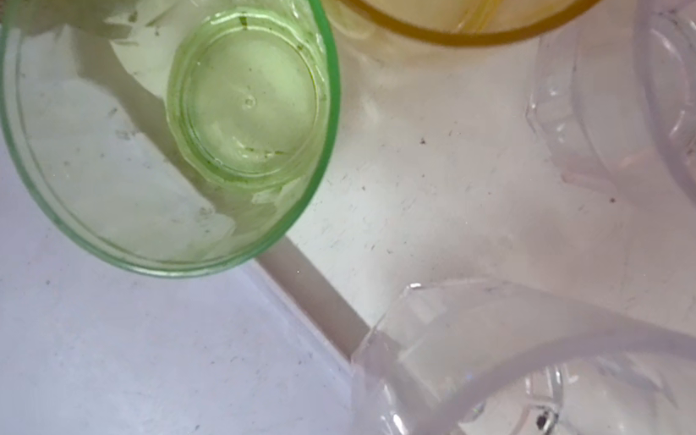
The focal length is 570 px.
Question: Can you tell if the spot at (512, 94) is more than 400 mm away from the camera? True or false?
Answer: false

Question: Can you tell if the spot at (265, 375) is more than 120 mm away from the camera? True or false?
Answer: true

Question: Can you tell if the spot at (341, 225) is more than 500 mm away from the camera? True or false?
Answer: false

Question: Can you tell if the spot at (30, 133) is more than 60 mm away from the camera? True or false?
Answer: true

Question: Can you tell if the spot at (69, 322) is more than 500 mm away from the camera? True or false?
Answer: false

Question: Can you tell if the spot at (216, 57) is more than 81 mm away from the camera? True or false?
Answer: true

